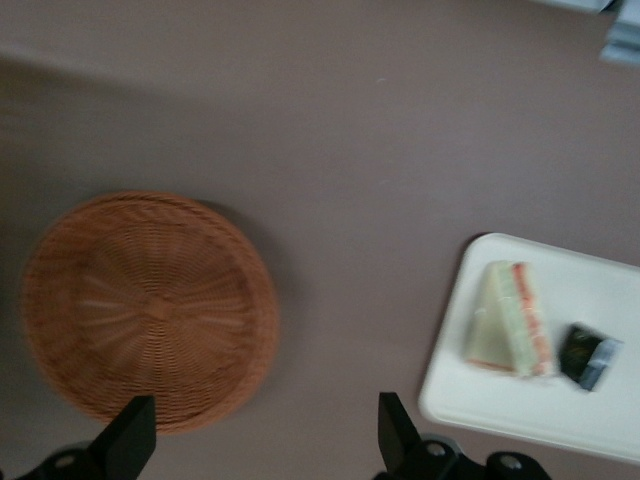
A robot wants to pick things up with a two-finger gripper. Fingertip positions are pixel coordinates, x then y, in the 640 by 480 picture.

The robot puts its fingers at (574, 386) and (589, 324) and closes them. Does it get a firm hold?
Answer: Yes

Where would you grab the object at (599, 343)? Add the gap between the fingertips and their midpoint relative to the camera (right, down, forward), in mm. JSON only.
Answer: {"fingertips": [[566, 386], [603, 326]], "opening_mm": 89, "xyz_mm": [332, 142, 488]}

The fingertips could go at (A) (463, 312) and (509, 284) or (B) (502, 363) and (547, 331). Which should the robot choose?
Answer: B

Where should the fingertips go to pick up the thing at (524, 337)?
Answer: [[496, 337], [556, 354]]

